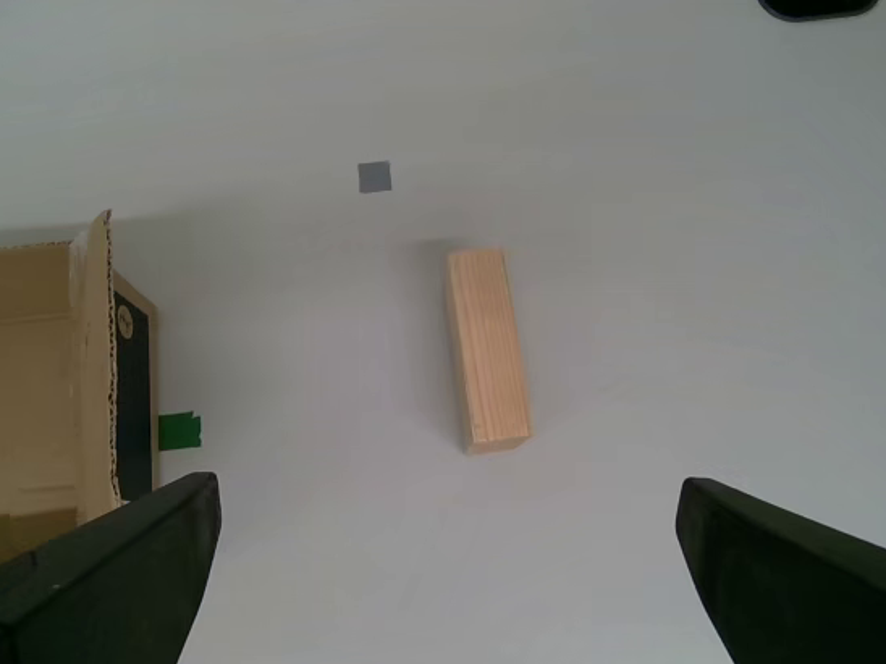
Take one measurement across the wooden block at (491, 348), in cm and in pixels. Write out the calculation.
True size ≈ 4.0 cm
Opposite edges: (455, 354), (519, 345)
Apparent size = √((519 - 455)² + (354 - 345)²) = 65 px
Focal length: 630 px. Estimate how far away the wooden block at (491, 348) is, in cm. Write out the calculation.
Distance = focal length · true size / apparent size = 630 · 4.0 / 65 = 38.8 cm
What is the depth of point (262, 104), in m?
0.50
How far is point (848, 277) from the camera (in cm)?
46.0
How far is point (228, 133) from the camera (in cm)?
49.2
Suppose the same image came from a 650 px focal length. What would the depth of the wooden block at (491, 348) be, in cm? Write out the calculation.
Distance = focal length · true size / apparent size = 650 · 4.0 / 65 = 40.0 cm
